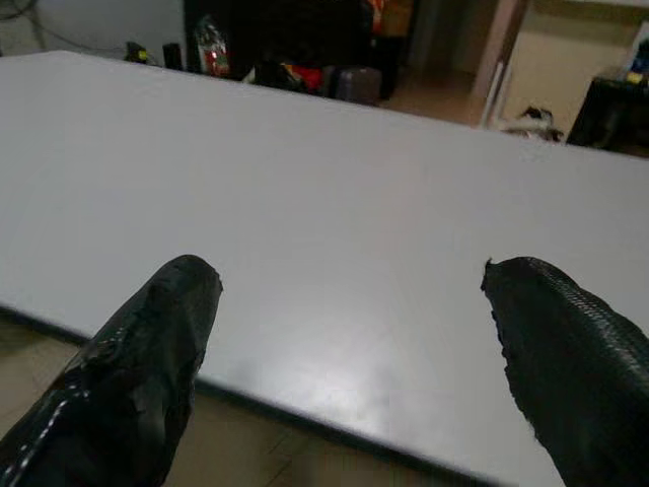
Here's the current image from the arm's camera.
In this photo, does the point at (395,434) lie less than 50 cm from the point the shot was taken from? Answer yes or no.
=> Yes.
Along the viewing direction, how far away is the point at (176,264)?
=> 0.093 m.
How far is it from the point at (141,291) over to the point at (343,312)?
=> 0.205 m.
